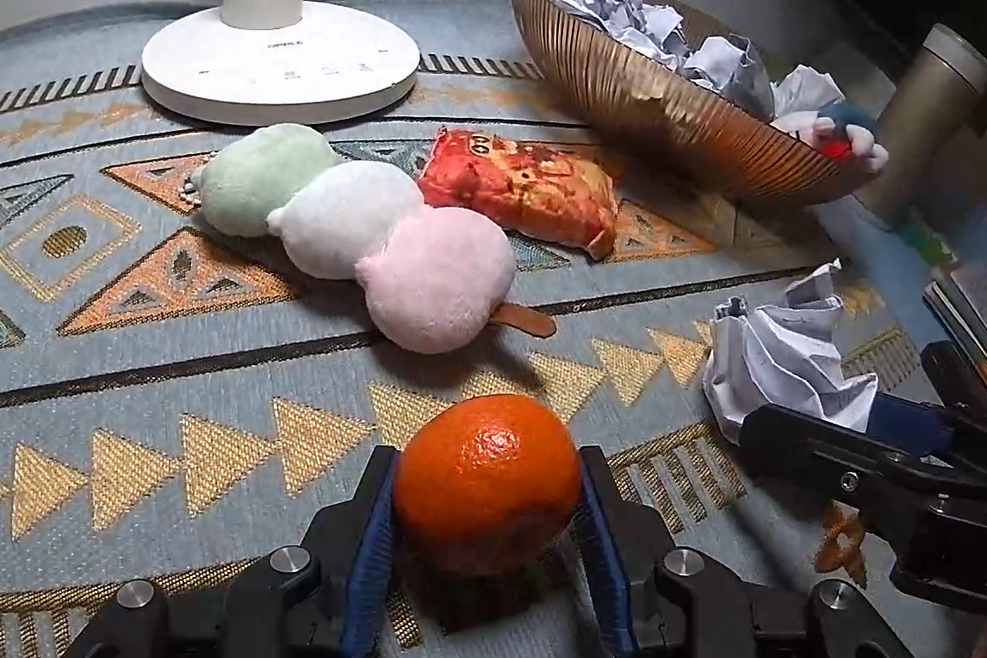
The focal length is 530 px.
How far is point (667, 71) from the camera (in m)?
0.194
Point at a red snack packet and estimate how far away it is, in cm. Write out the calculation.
Position in the image: (549, 194)
Edge pixels: (430, 156), (616, 216)
Size in the image = sqrt((616 - 430)^2 + (216 - 156)^2) = 195 px
Real size ≈ 7.9 cm
Depth = focal length * real size / size in the image = 530 * 7.9 / 195 = 21.5 cm
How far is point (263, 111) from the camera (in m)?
0.204
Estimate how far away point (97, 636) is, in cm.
5.2
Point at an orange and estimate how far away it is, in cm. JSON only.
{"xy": [487, 481], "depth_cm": 9.4}
